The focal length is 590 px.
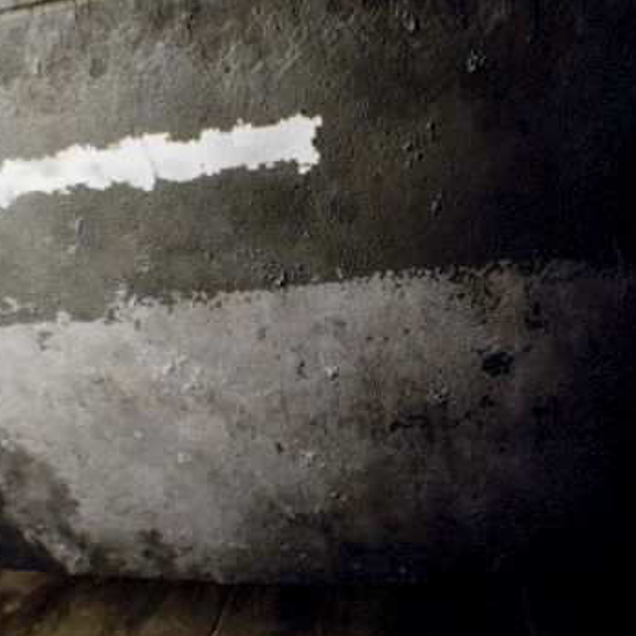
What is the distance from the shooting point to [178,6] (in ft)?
5.05

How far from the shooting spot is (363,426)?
83.1 inches

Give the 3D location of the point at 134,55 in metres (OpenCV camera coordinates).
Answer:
(-0.50, -0.73, 1.63)

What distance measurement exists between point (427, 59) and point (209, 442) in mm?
1538

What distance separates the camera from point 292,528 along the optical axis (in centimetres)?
238

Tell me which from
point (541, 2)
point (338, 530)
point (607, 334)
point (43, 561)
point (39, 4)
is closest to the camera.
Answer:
point (541, 2)

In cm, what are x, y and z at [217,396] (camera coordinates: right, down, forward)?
(-36, 28, 216)

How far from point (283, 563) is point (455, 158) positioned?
1.77 metres

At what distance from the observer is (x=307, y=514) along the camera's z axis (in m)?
2.33

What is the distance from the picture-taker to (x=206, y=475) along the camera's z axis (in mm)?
2335

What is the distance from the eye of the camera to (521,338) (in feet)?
6.11

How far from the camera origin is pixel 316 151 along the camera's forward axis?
1694 mm

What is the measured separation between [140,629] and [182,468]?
70cm

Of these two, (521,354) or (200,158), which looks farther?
(521,354)

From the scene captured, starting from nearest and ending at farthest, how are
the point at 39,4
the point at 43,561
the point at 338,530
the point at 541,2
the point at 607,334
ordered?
the point at 541,2
the point at 39,4
the point at 607,334
the point at 338,530
the point at 43,561

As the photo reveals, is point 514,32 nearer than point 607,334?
Yes

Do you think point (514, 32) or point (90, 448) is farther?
point (90, 448)

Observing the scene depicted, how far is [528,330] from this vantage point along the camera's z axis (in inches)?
72.8

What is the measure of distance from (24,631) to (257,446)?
4.38 feet

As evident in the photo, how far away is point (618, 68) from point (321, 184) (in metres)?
0.85

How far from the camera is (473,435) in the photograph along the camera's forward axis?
2.05m

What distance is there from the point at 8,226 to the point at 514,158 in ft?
5.40

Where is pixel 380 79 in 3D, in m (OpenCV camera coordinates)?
(0.17, -0.64, 1.56)
